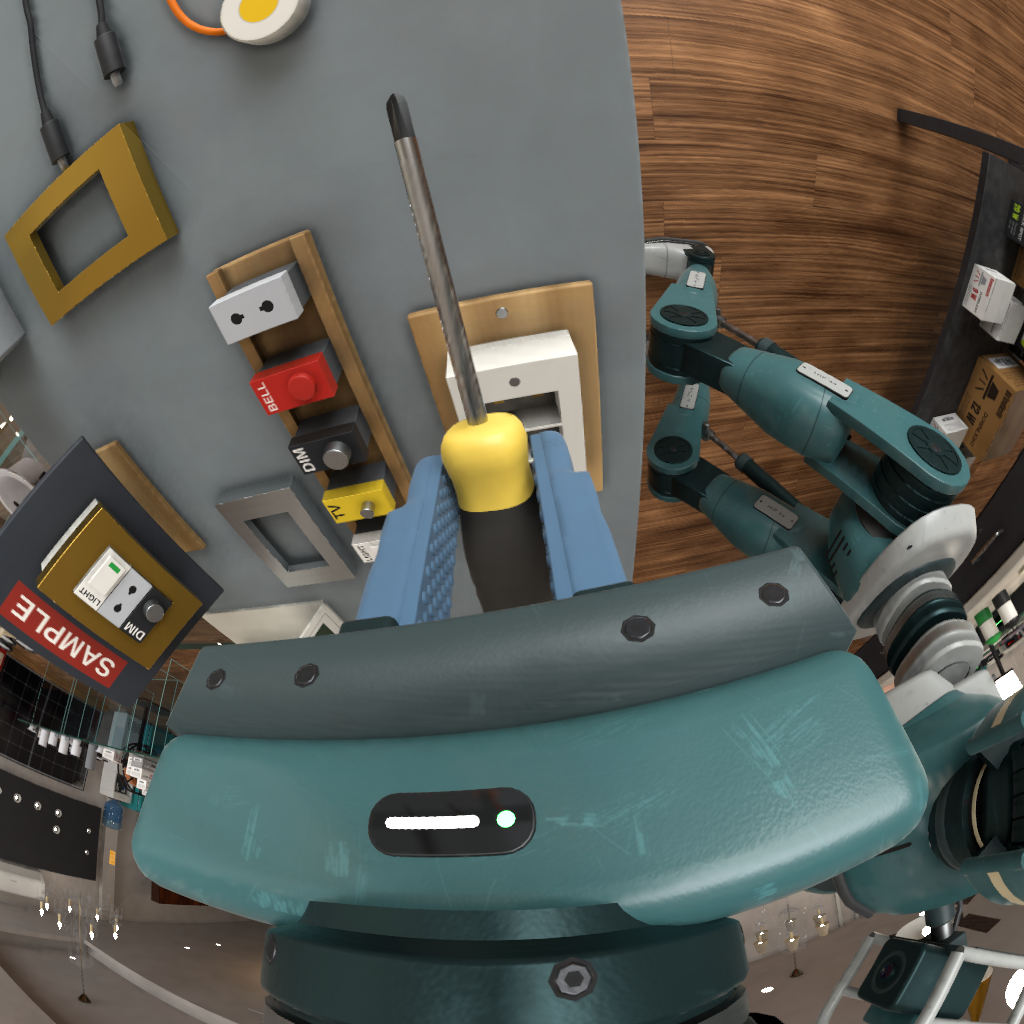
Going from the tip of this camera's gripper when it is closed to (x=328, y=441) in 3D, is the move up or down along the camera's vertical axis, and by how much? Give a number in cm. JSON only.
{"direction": "up", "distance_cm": 2.8}

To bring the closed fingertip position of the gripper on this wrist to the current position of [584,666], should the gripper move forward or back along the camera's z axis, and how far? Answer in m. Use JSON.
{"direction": "back", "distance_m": 0.096}

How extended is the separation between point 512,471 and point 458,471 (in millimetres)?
16

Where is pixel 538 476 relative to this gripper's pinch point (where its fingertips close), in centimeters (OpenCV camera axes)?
(1.3, 0.5, -3.0)

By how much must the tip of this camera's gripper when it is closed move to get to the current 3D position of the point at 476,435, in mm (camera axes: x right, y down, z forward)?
(-4, -7, -24)

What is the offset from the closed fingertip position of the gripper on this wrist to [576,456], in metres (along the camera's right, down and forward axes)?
(0.046, -0.020, 0.129)

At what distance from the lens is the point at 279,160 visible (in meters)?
0.157

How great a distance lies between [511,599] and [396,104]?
0.157m

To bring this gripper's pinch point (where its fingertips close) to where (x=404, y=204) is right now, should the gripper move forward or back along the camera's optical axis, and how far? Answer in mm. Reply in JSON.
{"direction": "forward", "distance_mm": 36}

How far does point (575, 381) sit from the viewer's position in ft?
0.783

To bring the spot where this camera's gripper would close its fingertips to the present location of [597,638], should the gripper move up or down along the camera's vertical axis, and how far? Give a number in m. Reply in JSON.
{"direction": "down", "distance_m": 0.031}

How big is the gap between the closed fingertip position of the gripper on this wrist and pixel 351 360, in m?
0.144

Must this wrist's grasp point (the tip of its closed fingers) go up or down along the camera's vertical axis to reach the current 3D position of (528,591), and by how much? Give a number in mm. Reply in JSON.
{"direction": "down", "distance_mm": 41}

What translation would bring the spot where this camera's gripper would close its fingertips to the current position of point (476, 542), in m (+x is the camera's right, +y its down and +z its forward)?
(-0.005, 0.024, -0.008)

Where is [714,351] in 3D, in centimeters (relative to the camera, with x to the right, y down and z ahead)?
(28.3, -22.4, 56.7)

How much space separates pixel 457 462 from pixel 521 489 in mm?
21

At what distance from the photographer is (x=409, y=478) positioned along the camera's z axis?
0.325 m

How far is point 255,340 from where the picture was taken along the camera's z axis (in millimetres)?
225

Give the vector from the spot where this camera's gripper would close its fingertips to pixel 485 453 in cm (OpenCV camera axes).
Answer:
(-0.1, -0.2, -2.5)

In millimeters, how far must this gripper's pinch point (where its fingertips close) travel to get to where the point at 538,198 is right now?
150
